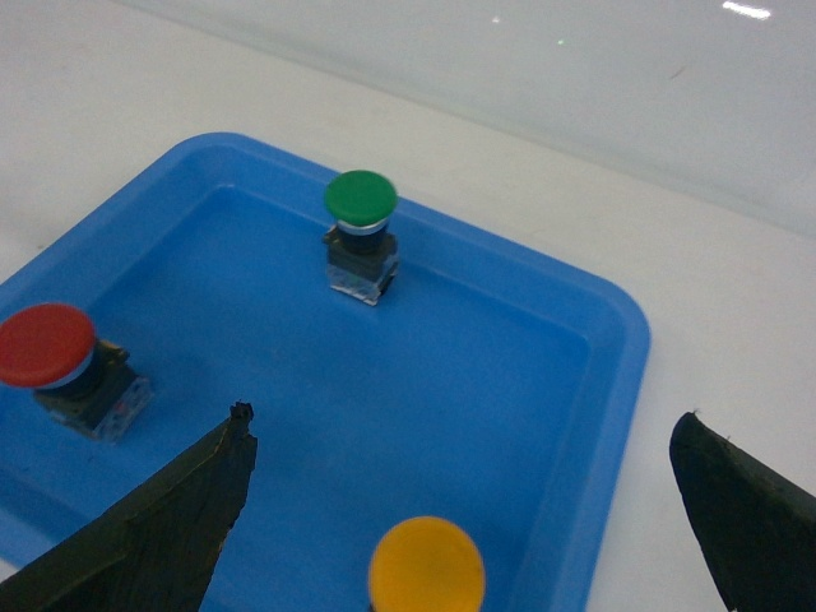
Getting the red button to the yellow cap seen at (427, 566) means moving it which way on screen, right or left?
right

To get the red button onto the yellow cap seen at (427, 566), is the required image direction down or up?
down

Does pushing the gripper 19 centimeters ahead make its fingertips undershoot the red button?
No

